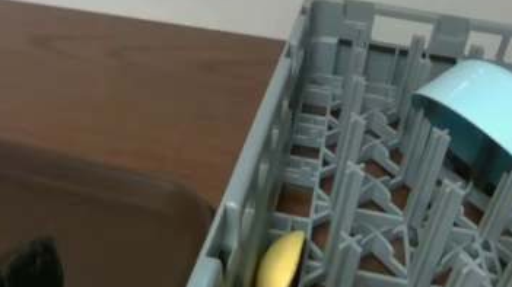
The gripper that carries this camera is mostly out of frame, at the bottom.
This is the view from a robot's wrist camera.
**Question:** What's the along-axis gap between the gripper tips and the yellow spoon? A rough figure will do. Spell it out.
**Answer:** One hundred thirty-five millimetres.

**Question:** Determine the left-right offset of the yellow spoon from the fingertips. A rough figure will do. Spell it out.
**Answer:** Left by three millimetres.

